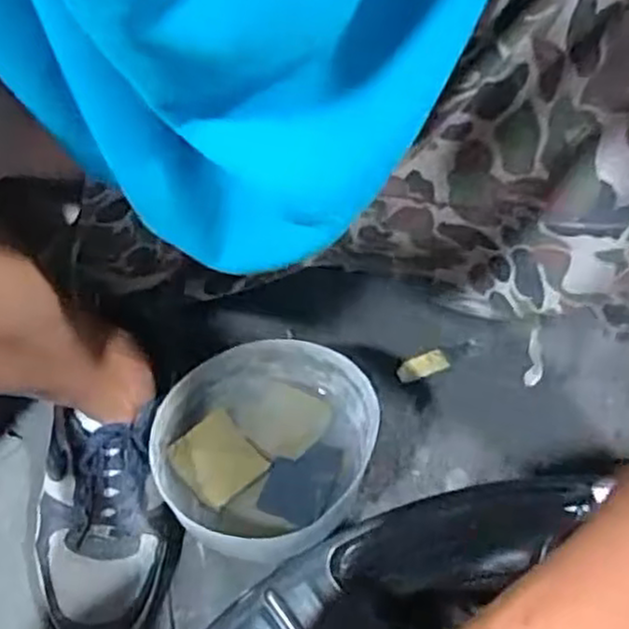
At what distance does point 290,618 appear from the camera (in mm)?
339

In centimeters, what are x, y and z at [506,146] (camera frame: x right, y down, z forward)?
(9.8, -8.3, 43.5)

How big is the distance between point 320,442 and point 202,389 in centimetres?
10.4

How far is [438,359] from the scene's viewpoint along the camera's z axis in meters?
0.70

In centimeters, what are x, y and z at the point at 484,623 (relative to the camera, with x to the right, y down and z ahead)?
(6.0, 10.9, 25.5)

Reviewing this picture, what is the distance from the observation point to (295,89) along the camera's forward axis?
9.53 inches

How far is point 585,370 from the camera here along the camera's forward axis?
2.314ft

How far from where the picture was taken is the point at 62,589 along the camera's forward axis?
511mm

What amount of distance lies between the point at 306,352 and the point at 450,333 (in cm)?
19.4

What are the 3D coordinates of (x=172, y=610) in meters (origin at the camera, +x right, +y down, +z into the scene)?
(-0.114, 0.240, 0.560)

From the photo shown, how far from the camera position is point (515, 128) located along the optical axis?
0.43m

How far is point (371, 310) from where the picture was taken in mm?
721

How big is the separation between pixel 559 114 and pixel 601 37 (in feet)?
0.12

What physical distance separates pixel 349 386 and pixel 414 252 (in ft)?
0.36

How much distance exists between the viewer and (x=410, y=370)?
690 millimetres

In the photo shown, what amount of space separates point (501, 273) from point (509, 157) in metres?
0.10

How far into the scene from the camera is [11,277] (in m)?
0.33
